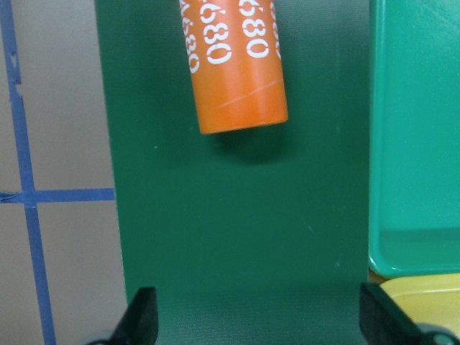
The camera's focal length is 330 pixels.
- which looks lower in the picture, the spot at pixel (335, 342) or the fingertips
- The spot at pixel (335, 342) is lower in the picture.
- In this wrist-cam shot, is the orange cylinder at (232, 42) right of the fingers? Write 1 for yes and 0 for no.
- 0
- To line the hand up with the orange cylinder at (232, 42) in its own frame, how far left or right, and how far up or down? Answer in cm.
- The gripper should go 1.1cm left and 11.7cm up.
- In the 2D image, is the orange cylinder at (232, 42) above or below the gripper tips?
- The orange cylinder at (232, 42) appears above the gripper tips in the 2D image.
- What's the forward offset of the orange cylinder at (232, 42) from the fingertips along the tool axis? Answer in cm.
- Around 0.5cm to go.
